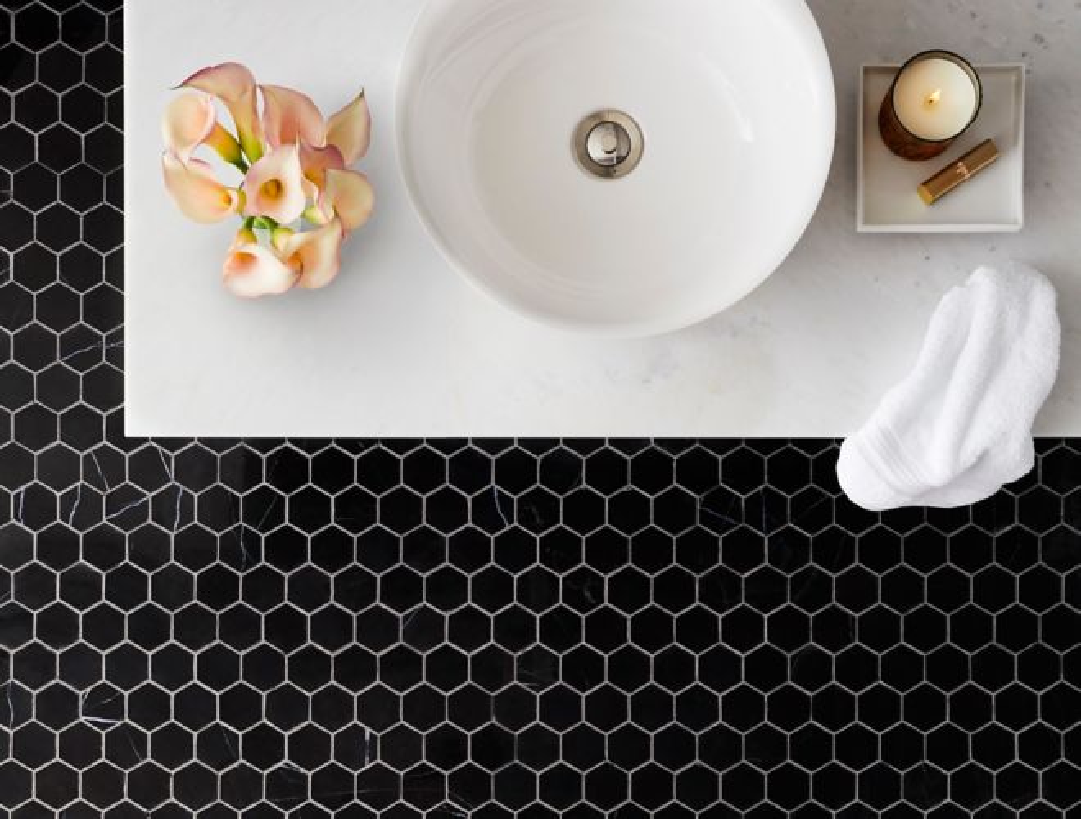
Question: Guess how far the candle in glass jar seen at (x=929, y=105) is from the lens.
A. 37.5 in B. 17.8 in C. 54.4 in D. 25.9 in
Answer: C

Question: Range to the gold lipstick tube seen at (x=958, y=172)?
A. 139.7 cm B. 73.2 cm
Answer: A

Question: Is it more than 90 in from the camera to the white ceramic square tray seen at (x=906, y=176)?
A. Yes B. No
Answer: B

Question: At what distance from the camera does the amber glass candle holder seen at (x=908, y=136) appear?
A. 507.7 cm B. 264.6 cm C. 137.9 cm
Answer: C

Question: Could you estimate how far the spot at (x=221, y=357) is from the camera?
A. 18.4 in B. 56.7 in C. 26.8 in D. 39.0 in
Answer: B

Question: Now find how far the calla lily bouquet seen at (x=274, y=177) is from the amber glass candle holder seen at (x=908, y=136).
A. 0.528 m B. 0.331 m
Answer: A

